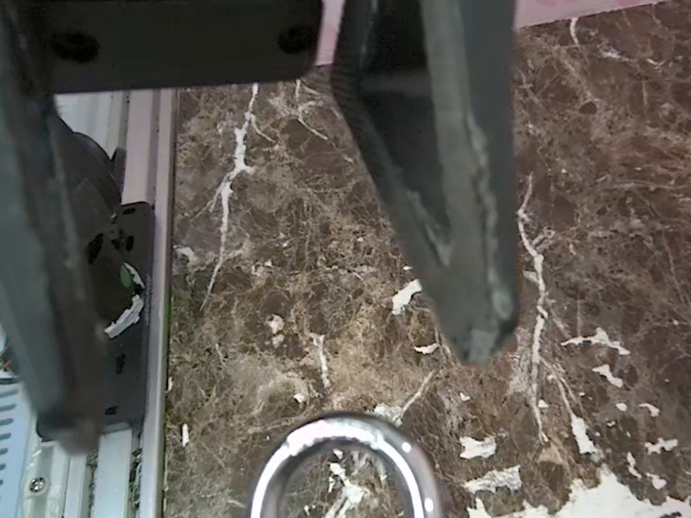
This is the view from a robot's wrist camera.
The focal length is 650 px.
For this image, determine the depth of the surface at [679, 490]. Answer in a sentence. Its depth is about 359 mm.
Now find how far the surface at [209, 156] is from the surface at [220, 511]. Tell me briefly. Looks like 321 mm.
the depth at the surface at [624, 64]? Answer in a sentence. The depth is 613 mm.
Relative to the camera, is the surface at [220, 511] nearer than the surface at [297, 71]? No
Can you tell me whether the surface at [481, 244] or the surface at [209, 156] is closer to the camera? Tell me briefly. Going with the surface at [481, 244].
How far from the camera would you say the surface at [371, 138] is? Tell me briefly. 118 mm from the camera.
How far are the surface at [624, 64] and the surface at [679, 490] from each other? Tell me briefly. ~399 mm
